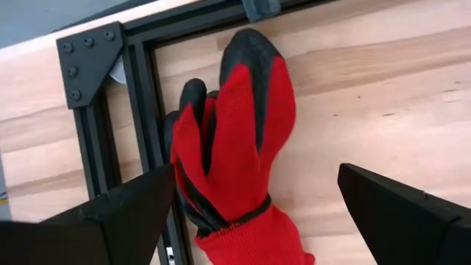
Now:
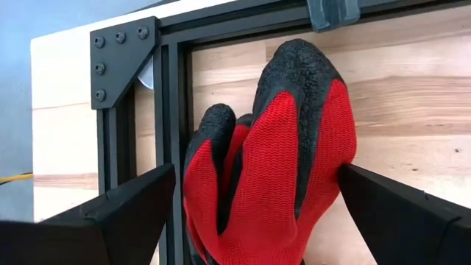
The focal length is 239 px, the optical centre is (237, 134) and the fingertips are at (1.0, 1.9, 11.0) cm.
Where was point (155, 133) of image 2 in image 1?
[134, 121]
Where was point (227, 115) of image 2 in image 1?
[201, 86]
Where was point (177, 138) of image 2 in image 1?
[154, 123]
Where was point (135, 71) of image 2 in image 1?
[108, 69]
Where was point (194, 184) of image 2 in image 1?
[182, 140]
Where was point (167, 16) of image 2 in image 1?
[129, 20]
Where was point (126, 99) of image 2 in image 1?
[100, 97]
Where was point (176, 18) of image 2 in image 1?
[138, 21]
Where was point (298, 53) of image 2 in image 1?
[248, 38]
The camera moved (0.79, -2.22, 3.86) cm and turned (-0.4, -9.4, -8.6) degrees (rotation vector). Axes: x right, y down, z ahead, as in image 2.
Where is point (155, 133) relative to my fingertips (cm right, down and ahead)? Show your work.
In image 1: (134, 121)
Lens distortion: small
Without the rotation = (134, 121) rotated by (0.4, 9.4, 8.6) degrees = (181, 108)
Parallax in x = 181 - 155 = 26 px
Pixels from centre = 181 - 237 = -56 px
Depth = (focal length · move right - pixels from centre · move ahead) / parallax = (239 · 0.79 - (-56) · 3.86) / 26 = (188.81 - (-216.16)) / 26 = 404.97 / 26 = 15.6 cm
Right of the camera = (x - centre x) · depth / focal length = (155 - 237) · 15.6 / 239 = -5.4 cm
Down from the camera = (y - centre y) · depth / focal length = (133 - 134) · 15.6 / 239 = -0.1 cm
From the fingertips = (right, down, depth) - fingertips = (-5.4, -0.1, 15.6) - (1.0, 1.9, 11.0) = (-6.4, -2.0, 4.6) cm
Between the fingers? no
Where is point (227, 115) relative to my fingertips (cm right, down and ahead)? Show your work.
In image 1: (201, 86)
Lens distortion: small
Without the rotation = (201, 86) rotated by (0.4, 9.4, 8.6) degrees = (248, 83)
Parallax in y = 83 - 115 = -32 px
Pixels from centre = 83 - 134 = -51 px
Depth = (focal length · move down - pixels from centre · move ahead) / parallax = (239 · (-2.22) - (-51) · 3.86) / (-32) = (-530.58 - (-196.86)) / (-32) = -333.72 / (-32) = 10.4 cm
Right of the camera = (x - centre x) · depth / focal length = (227 - 237) · 10.4 / 239 = -0.4 cm
Down from the camera = (y - centre y) · depth / focal length = (115 - 134) · 10.4 / 239 = -0.8 cm
From the fingertips = (right, down, depth) - fingertips = (-0.4, -0.8, 10.4) - (1.0, 1.9, 11.0) = (-1.4, -2.7, -0.6) cm
Between the fingers? no
